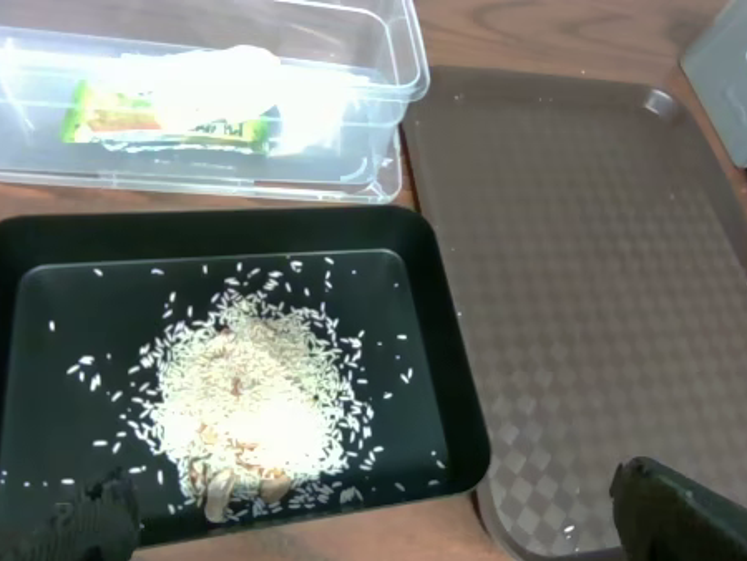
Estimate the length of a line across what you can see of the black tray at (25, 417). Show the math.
True size ≈ 18.6 cm
Edge pixels: (191, 213), (209, 534)
Size in the image = √((209 − 191)² + (534 − 213)²) = 322 px
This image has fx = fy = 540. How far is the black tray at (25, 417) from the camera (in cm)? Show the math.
Distance = focal length × true size / size in the image = 540 × 18.6 / 322 = 31.2 cm
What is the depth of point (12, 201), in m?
0.351
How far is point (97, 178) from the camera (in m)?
0.366
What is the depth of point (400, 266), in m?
0.386
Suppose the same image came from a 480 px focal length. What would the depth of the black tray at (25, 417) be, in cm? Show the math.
Distance = focal length × true size / size in the image = 480 × 18.6 / 322 = 27.7 cm
